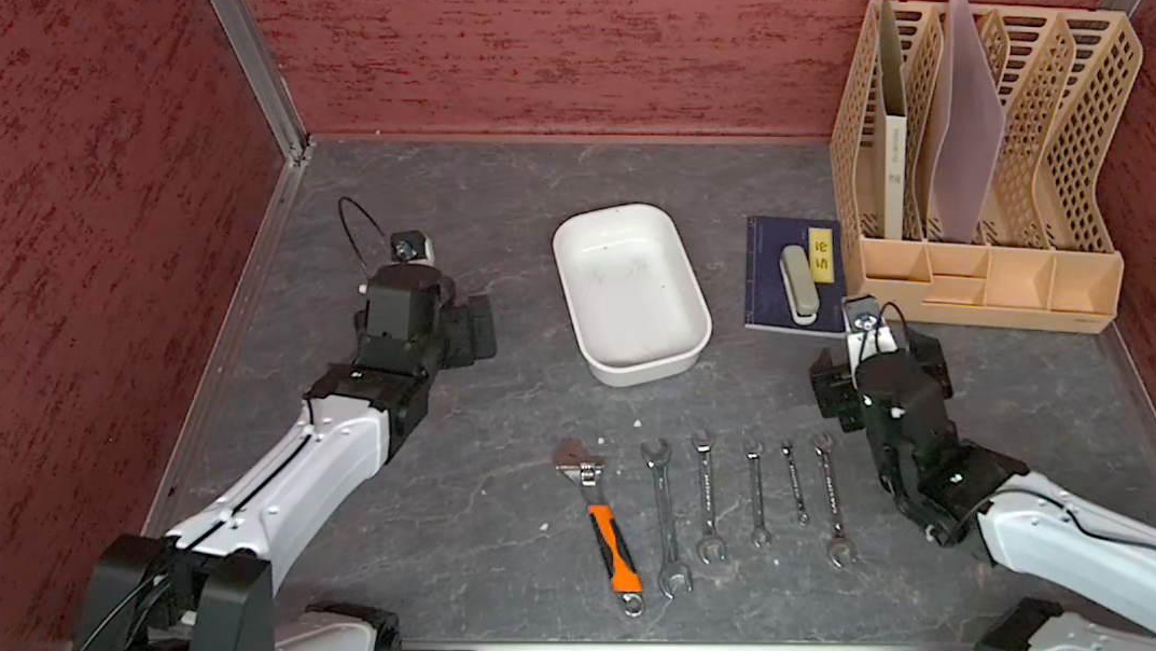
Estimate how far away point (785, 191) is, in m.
1.181
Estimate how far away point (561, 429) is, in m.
0.932
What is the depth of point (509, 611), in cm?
80.5
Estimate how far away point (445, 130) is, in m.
1.260
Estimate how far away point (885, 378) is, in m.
0.672
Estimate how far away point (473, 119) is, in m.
1.233
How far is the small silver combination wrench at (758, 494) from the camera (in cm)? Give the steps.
Edge pixels: (756, 446), (760, 542)
Physical size ≈ 10.3 cm
Size in pixels = sqrt((760 - 756)^2 + (542 - 446)^2) = 96 px
Focal length ≈ 780 px
Depth = focal length * physical size / size in pixels = 780 * 10.3 / 96 = 83.7 cm
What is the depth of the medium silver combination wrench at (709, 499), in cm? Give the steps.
Edge pixels: (706, 436), (712, 562)
Physical size ≈ 13.6 cm
Size in pixels = sqrt((712 - 706)^2 + (562 - 436)^2) = 126 px
Depth = focal length * physical size / size in pixels = 780 * 13.6 / 126 = 84.2 cm
